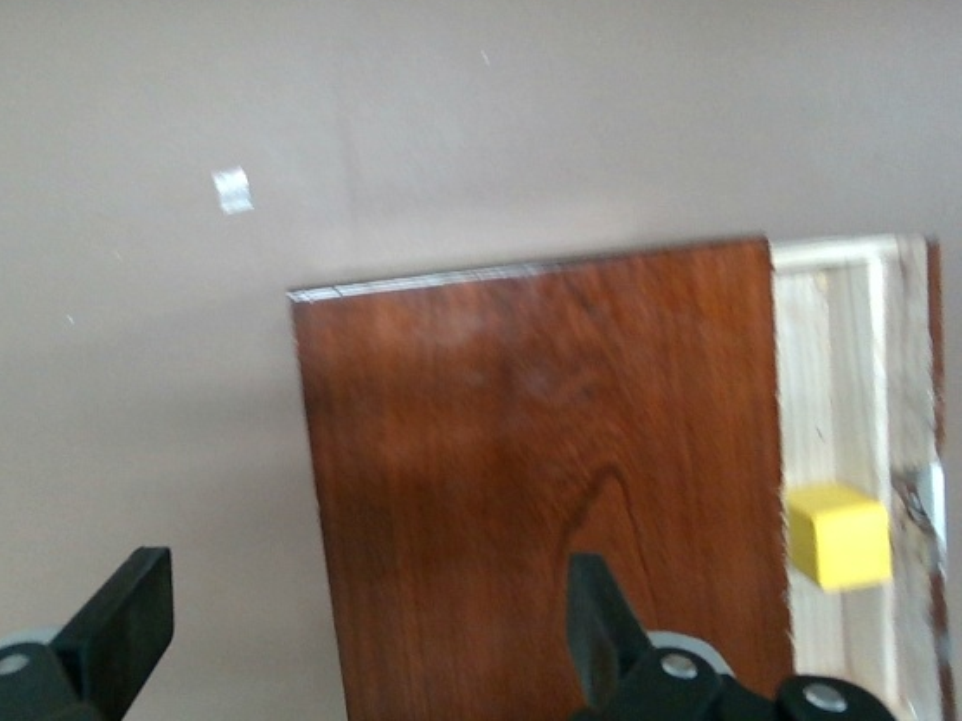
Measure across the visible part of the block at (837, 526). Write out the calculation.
Real size ≈ 7.0 cm
Edge pixels: (834, 481), (842, 589)
Size in the image = √((842 − 834)² + (589 − 481)²) = 108 px
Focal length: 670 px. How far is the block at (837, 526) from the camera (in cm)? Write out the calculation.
Distance = focal length × real size / size in the image = 670 × 7.0 / 108 = 43.4 cm
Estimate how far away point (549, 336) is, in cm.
35.2
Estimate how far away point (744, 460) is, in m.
0.366
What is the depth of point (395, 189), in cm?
54.5
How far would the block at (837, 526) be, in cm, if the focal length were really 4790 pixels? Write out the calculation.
Distance = focal length × real size / size in the image = 4790 × 7.0 / 108 = 310.5 cm
